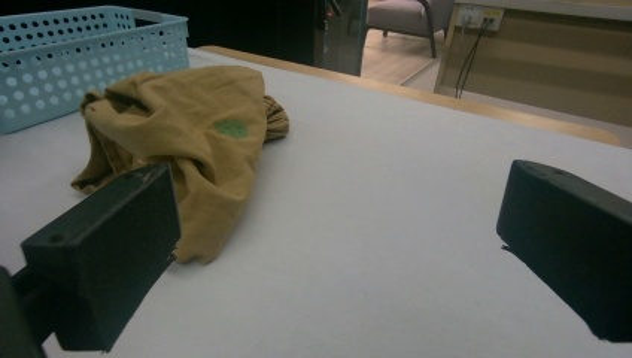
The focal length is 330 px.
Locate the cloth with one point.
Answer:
(187, 120)

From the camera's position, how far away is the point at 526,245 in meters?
0.083

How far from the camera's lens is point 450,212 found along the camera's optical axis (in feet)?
0.895

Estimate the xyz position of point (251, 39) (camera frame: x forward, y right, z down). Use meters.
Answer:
(1.446, -0.287, -0.623)

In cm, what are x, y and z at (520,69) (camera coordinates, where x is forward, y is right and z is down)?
(136.7, 87.4, -46.5)

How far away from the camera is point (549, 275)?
0.078 metres

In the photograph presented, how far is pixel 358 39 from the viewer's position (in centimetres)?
210.5

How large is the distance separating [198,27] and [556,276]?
137.2cm

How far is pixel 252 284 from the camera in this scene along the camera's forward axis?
0.692ft

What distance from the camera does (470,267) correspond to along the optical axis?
0.738 ft

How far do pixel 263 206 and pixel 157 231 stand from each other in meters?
0.200

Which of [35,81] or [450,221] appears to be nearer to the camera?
[450,221]

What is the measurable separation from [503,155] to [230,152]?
28.7 centimetres

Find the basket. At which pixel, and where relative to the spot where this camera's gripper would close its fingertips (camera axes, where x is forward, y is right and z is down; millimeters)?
(75, 60), offset (275, -298, -149)

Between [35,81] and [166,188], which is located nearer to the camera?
[166,188]

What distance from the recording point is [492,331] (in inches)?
7.32

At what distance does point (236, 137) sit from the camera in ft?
0.884

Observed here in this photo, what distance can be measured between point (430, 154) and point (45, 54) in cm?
44.3

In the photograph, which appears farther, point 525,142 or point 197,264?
point 525,142
